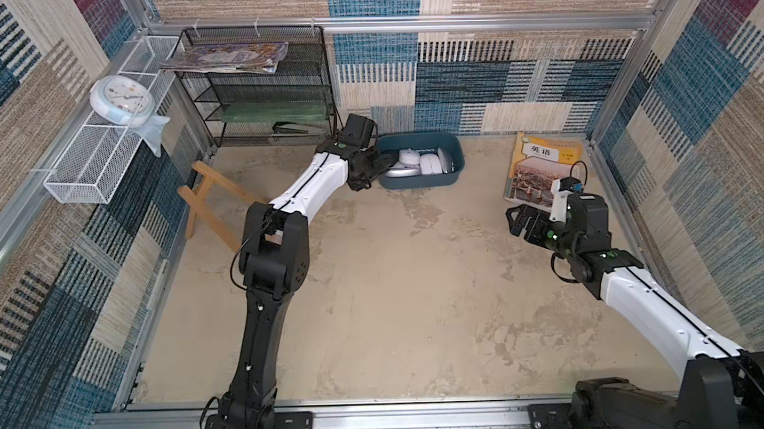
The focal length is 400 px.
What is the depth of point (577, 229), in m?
0.682
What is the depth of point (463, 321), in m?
0.885
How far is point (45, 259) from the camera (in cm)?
67.0
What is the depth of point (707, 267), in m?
0.845
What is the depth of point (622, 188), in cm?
114.8
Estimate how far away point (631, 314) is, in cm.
55.3
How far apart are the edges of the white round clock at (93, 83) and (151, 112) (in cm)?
10.3
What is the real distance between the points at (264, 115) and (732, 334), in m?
1.098
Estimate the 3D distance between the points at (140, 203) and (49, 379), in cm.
37.6
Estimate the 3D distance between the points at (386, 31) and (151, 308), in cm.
86.9
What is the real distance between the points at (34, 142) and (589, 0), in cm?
113.5
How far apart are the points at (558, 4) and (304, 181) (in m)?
0.727
